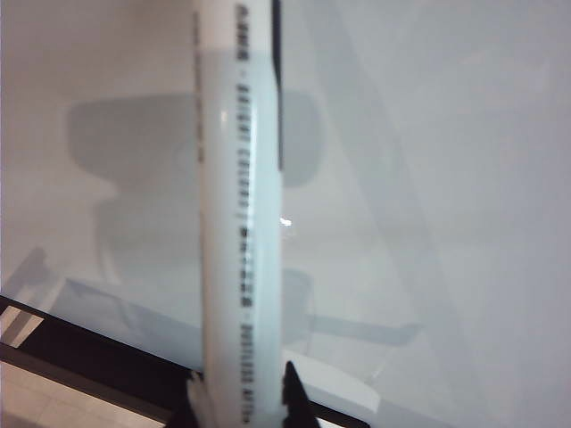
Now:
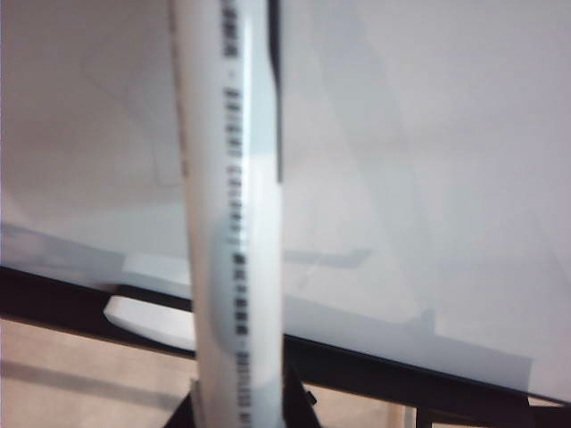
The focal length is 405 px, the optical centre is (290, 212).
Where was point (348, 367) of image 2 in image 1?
out of view
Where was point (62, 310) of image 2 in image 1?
[165, 386]
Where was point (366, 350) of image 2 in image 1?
out of view
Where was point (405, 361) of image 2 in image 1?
out of view
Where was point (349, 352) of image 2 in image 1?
out of view
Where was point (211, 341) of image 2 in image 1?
moved
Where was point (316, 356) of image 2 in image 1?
out of view
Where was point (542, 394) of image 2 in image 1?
out of view
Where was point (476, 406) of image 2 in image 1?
out of view
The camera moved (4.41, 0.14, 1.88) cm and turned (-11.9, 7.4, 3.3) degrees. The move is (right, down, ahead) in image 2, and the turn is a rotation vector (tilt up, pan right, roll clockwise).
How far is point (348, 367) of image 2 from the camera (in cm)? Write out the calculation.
In image 1: out of view, so can't triangulate
Depth ~ 38.7 cm
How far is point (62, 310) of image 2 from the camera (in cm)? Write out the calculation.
In image 1: (165, 386)
Lens distortion: small
Corrected for the turn = (165, 386) rotated by (11.9, -7.4, -3.3) degrees = (123, 307)
Disparity in x = 123 - 62 = 61 px
Pixels from centre = 123 - 290 = -167 px
Depth = (focal length * move right - pixels from centre * move ahead) / disparity = (405 * 4.41 - (-167) * 1.88) / 61 = (1786.05 - (-313.96)) / 61 = 2100.01 / 61 = 34.4 cm
